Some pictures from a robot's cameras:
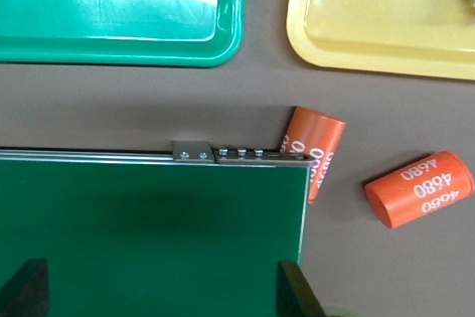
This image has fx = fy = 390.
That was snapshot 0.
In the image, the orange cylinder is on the right.
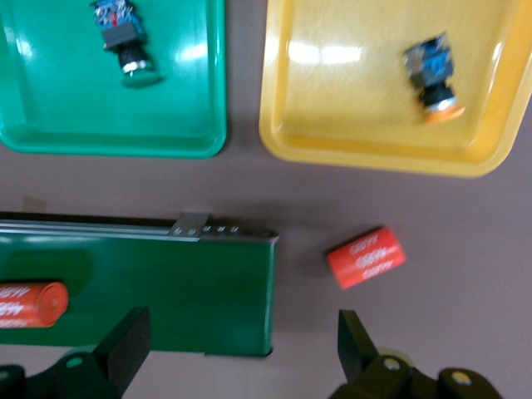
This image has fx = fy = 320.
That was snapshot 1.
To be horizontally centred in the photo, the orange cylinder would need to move right.
